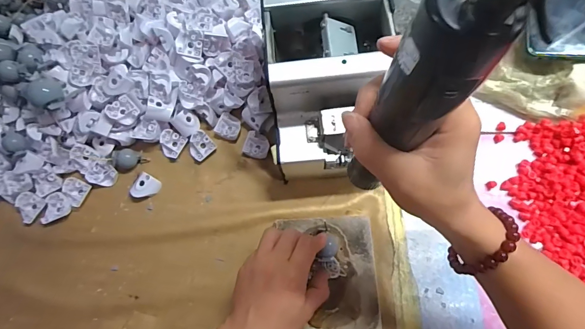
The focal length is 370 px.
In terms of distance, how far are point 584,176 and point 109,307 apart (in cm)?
56.0

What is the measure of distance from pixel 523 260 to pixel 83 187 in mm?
484

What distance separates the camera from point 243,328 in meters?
0.33

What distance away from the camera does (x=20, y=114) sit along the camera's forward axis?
0.46 meters

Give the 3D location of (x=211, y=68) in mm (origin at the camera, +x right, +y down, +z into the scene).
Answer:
(-101, -120, 452)

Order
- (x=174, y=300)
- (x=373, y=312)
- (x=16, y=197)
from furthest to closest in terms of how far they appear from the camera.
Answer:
(x=16, y=197) → (x=174, y=300) → (x=373, y=312)

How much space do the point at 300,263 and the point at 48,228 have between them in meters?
0.35

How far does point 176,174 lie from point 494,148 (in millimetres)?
395

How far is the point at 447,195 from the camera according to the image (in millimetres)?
218

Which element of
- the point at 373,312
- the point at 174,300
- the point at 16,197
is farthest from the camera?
the point at 16,197

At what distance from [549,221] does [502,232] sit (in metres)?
0.22

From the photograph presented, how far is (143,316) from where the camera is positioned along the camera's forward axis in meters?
0.43

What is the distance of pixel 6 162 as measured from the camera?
0.49 meters

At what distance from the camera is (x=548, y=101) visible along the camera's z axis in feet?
1.43

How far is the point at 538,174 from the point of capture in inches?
16.75

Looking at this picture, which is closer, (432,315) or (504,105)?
(432,315)

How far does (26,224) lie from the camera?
0.48m

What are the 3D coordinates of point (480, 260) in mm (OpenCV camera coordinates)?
(123, 63, 247)

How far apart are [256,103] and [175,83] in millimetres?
105

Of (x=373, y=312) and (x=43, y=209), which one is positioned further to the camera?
(x=43, y=209)

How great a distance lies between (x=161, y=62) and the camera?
1.473 feet

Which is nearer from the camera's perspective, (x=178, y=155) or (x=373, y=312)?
(x=373, y=312)

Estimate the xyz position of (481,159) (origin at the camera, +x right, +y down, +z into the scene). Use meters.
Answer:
(0.228, -0.007, 0.450)
